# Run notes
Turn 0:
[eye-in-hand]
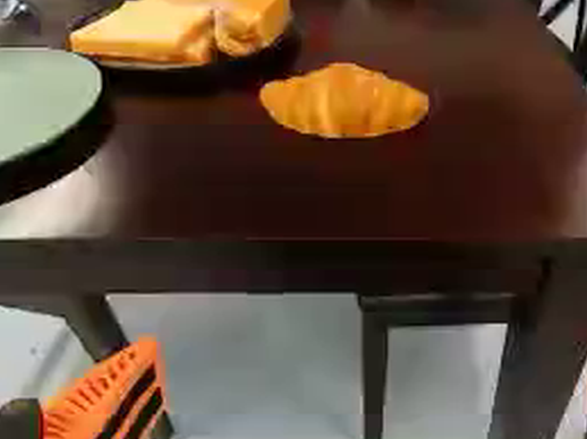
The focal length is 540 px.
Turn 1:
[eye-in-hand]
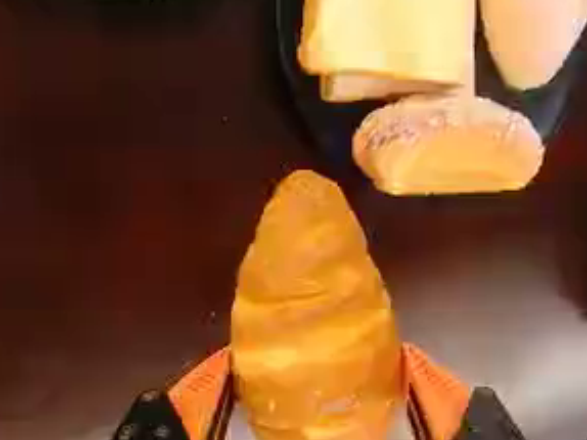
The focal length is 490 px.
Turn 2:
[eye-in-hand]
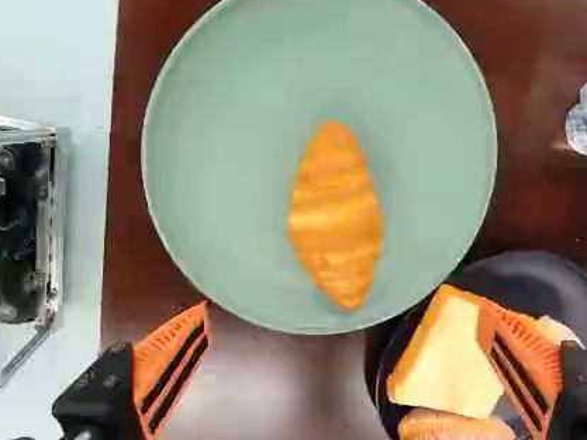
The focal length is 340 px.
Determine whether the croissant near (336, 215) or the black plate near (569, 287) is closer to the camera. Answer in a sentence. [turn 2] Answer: Looking at the croissant near (336, 215) and the black plate near (569, 287), what sits nearer the lens is the croissant.
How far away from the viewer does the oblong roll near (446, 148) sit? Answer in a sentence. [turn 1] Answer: From where the picture was taken, the oblong roll near (446, 148) is about 0.306 metres away.
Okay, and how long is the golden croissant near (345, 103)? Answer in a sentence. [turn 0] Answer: The span of the golden croissant near (345, 103) along its longest direction is 0.145 metres.
